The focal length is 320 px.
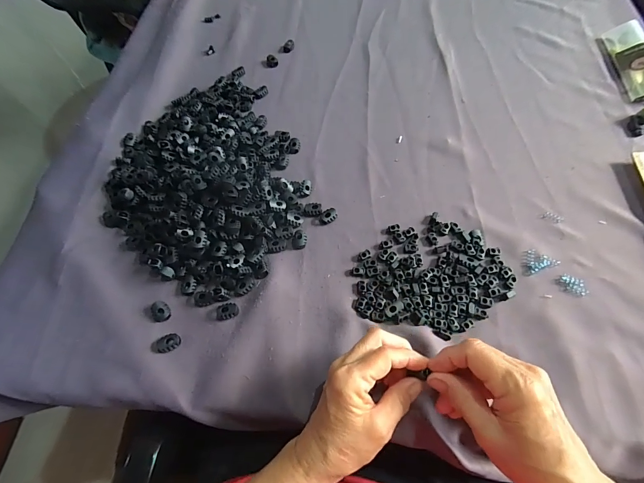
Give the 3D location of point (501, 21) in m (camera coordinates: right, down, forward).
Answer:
(0.319, -0.392, 0.572)

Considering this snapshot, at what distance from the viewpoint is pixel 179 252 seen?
0.365m

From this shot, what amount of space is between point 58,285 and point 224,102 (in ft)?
1.039

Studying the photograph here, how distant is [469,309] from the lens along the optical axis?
33.6 cm

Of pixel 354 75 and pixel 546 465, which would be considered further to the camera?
pixel 354 75

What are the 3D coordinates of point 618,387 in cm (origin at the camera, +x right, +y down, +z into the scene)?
(27.3, 13.4, 29.6)

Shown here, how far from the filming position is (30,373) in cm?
33.0

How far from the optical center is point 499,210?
396 millimetres

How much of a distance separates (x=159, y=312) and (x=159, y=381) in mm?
70

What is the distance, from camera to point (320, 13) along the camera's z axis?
2.022ft

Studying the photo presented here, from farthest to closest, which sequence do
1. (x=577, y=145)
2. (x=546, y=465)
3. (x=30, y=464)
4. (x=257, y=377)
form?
(x=30, y=464) > (x=577, y=145) > (x=257, y=377) > (x=546, y=465)

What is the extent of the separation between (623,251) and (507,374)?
27.5 centimetres

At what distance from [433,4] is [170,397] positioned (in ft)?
2.481

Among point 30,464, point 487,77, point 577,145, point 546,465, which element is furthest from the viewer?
point 30,464

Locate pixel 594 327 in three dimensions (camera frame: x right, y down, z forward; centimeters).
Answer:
(27.5, 8.7, 32.3)

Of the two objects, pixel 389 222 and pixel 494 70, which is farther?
pixel 494 70

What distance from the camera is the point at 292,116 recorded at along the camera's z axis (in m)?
0.490

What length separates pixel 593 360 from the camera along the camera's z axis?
0.305 meters

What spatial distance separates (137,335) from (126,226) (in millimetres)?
138

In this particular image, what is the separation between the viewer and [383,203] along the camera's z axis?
406 mm

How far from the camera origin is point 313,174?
43.5 cm

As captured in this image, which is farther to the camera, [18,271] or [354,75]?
[354,75]

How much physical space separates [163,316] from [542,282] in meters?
0.414
